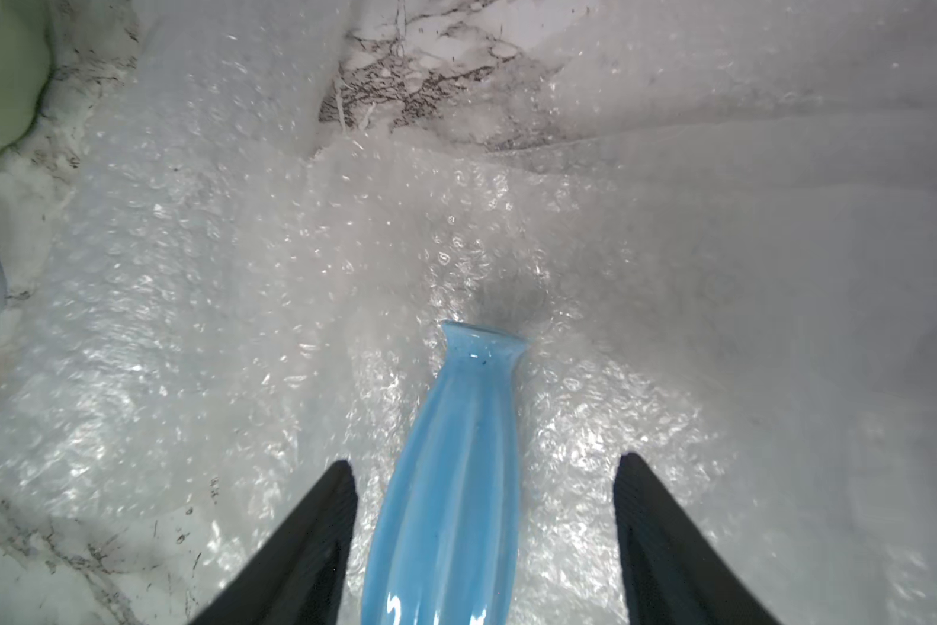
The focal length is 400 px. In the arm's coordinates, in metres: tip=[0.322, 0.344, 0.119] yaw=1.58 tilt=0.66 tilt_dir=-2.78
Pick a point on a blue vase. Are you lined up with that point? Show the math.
Blue vase: at (446, 538)
Where the gripper would land if it went straight down: (510, 434)
Gap right in the picture ≈ -0.015 m
Gap up in the picture ≈ -0.024 m
Picture right, in the arm's axes = (cos(yaw), sin(yaw)) = (cos(1.58), sin(1.58)) = (-0.009, 1.000)
Picture up, in the arm's axes = (-sin(yaw), cos(yaw)) = (-1.000, -0.009)
Move = gap right × picture right + gap up × picture up = -0.015 × (-0.009, 1.000) + (-0.024) × (-1.000, -0.009) = (0.024, -0.015) m
Target = tip + move = (0.322, 0.344) + (0.024, -0.015) = (0.346, 0.329) m
Distance to move = √(0.024² + (-0.015)²) = 0.028 m
Lined up (within 0.02 m)? 0.028 ≥ 0.02, so no
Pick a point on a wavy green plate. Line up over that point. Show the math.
Wavy green plate: at (11, 74)
Where the gripper would land if it went straight down: (510, 434)
Gap right in the picture ≈ -0.335 m
Gap up in the picture ≈ 0.185 m
Picture right, in the arm's axes = (cos(yaw), sin(yaw)) = (cos(1.58), sin(1.58)) = (-0.009, 1.000)
Picture up, in the arm's axes = (-sin(yaw), cos(yaw)) = (-1.000, -0.009)
Move = gap right × picture right + gap up × picture up = -0.335 × (-0.009, 1.000) + 0.185 × (-1.000, -0.009) = (-0.182, -0.337) m
Target = tip + move = (0.322, 0.344) + (-0.182, -0.337) = (0.140, 0.007) m
Distance to move = √((-0.182)² + (-0.337)²) = 0.383 m
Lined up to begin with (within 0.02 m)? 0.383 ≥ 0.02, so no
